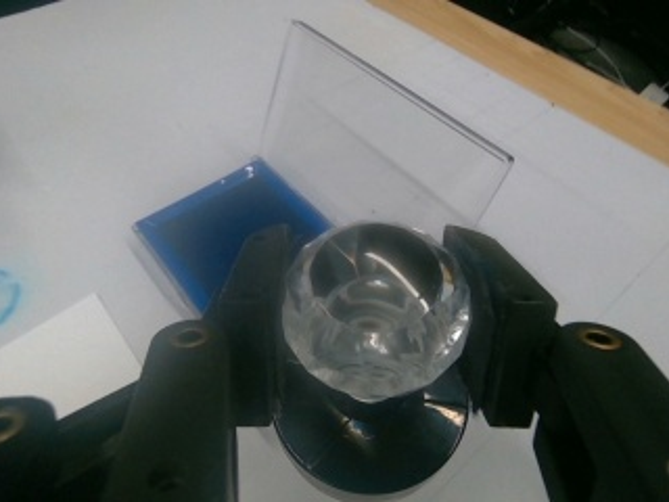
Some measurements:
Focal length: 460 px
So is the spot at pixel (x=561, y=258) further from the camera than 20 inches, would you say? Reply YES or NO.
NO
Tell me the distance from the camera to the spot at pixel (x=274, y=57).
~14.9 inches
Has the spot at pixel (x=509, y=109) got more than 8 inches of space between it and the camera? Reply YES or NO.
YES
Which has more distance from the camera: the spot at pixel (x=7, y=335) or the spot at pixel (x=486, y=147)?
The spot at pixel (x=7, y=335)
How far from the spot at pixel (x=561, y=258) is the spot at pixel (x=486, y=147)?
~4.5 inches
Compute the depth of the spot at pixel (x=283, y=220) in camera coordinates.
~10.0 inches
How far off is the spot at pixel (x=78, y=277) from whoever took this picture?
~9.7 inches
